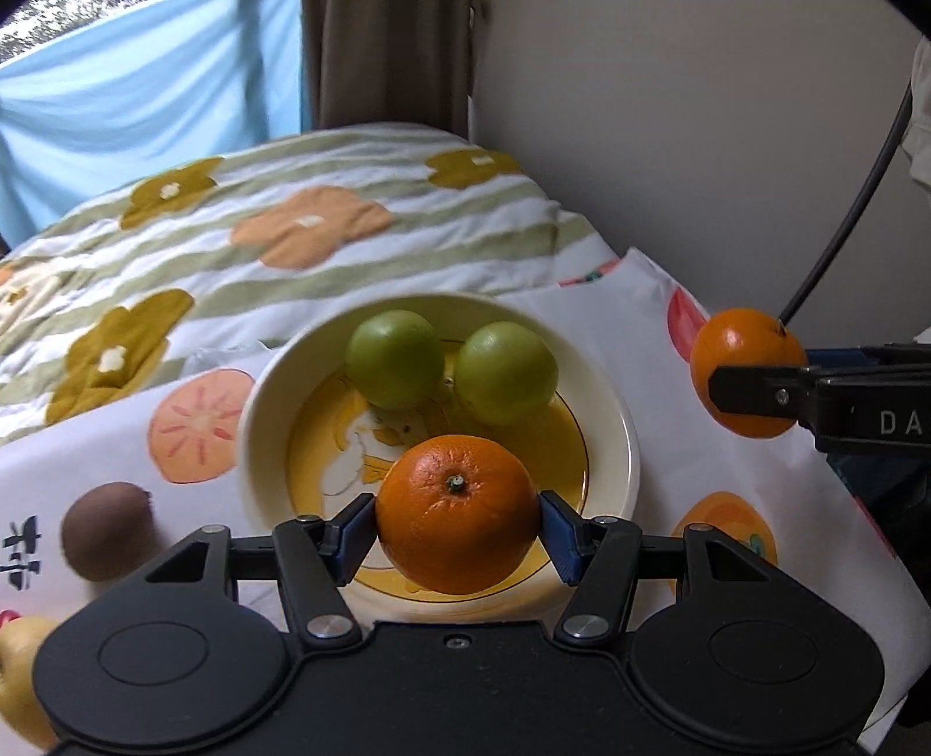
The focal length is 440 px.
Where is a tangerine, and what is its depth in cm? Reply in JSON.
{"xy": [457, 510], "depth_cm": 12.3}
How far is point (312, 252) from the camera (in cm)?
65.4
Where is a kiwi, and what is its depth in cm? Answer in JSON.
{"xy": [108, 528], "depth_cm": 16.0}
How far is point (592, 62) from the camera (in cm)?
70.3
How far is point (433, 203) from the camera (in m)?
0.77
